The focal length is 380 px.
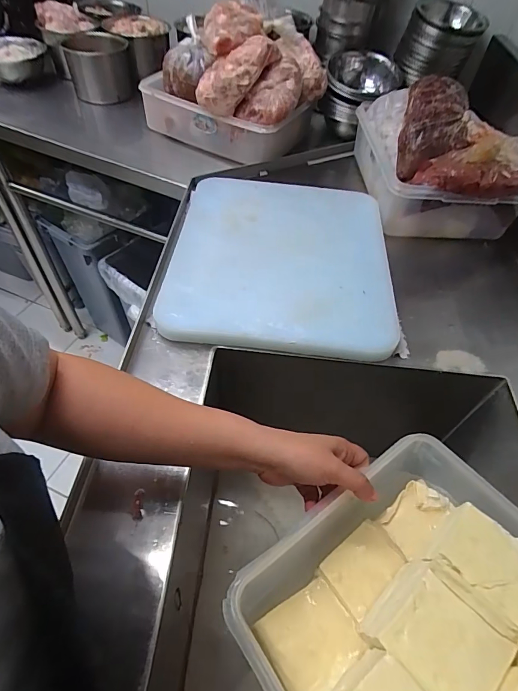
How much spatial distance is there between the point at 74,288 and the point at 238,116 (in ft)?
3.306

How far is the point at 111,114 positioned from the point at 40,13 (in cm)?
34.7

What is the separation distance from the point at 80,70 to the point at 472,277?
1.052 metres

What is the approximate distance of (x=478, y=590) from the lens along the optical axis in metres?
0.295

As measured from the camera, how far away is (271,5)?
0.938m

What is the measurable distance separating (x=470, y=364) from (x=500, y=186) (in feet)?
0.991

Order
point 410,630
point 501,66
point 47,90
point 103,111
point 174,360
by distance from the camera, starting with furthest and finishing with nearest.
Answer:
1. point 47,90
2. point 103,111
3. point 501,66
4. point 174,360
5. point 410,630

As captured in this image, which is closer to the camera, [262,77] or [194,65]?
[262,77]

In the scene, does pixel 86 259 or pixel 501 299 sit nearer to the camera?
pixel 501 299

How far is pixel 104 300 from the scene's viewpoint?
1479 millimetres

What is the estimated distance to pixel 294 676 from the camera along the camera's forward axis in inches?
11.30

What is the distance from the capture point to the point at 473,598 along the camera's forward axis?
0.290 m

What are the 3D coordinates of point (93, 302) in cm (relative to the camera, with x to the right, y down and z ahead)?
(-63.7, -16.5, 150.9)

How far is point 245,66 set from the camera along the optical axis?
0.757 meters

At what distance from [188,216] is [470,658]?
683mm

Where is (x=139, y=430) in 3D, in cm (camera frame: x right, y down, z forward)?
(-9.9, 7.2, 32.1)

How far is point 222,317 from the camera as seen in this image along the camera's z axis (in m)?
0.536

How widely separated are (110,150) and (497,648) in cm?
131.4

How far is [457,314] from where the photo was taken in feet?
2.005

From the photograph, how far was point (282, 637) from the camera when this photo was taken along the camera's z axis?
1.001 ft

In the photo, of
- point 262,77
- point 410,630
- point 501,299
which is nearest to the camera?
point 410,630

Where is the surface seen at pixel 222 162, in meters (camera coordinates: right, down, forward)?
(-0.082, -0.415, 0.890)
